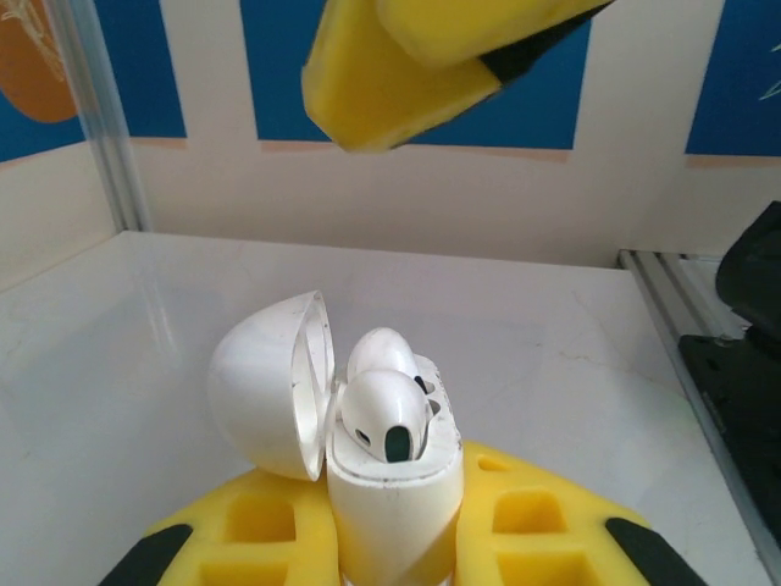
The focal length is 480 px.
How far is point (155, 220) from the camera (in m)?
0.764
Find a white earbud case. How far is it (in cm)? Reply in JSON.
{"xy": [393, 508], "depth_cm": 6.2}
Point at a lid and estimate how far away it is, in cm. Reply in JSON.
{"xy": [262, 391], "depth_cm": 6.4}
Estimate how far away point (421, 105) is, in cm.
9.6
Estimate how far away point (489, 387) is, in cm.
38.5
